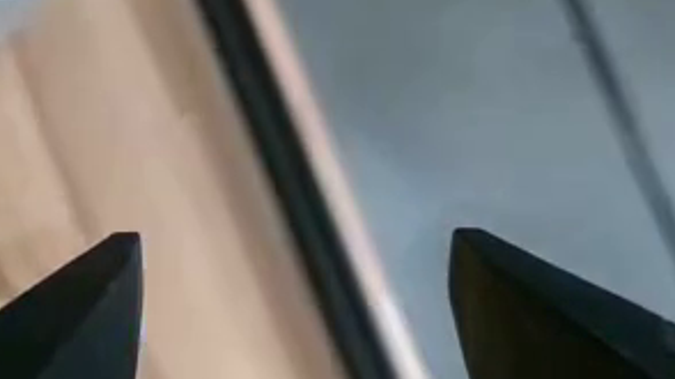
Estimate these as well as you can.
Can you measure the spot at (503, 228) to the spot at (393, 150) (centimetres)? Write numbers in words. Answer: twenty-nine centimetres
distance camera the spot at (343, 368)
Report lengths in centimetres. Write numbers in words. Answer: thirty-nine centimetres
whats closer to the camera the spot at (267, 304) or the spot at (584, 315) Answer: the spot at (584, 315)
